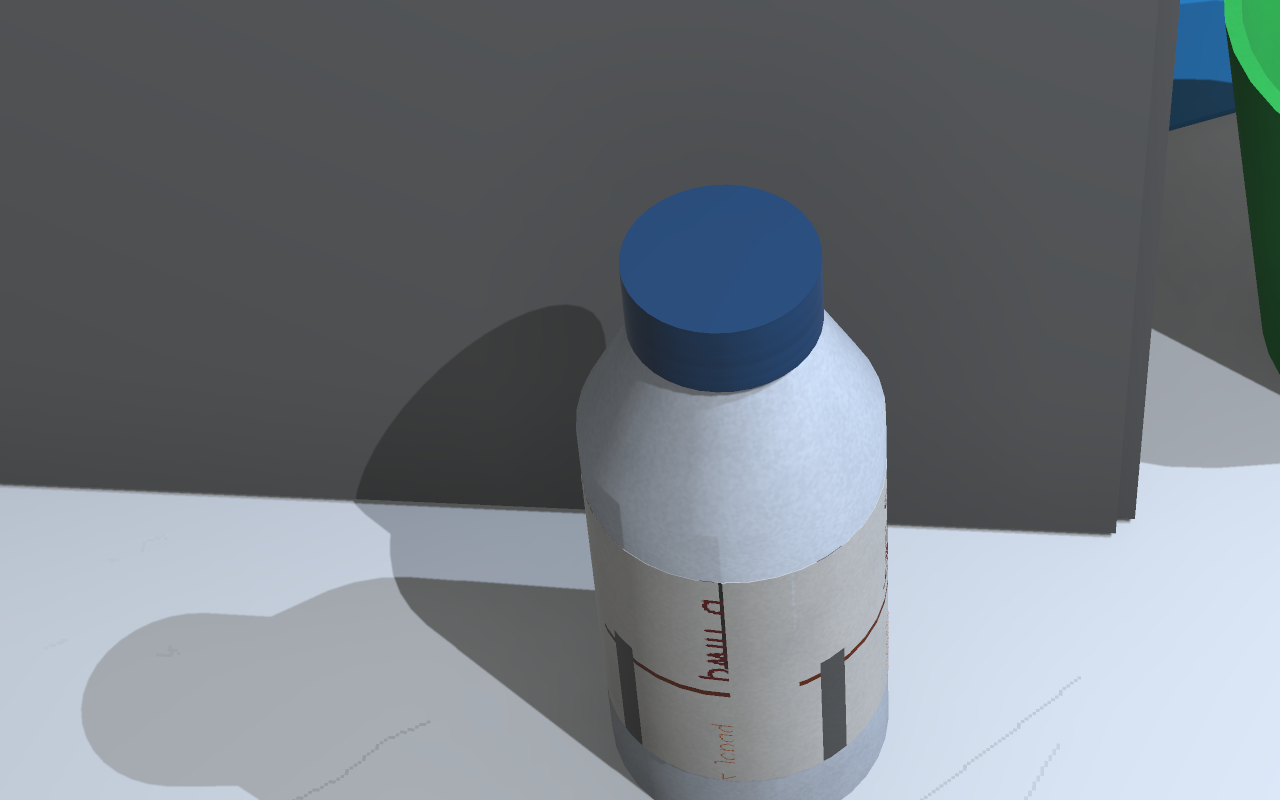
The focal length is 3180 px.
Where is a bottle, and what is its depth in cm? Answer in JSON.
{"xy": [737, 510], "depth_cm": 47.8}
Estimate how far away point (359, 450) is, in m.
0.580
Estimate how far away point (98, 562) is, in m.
0.587
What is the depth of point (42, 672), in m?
0.572
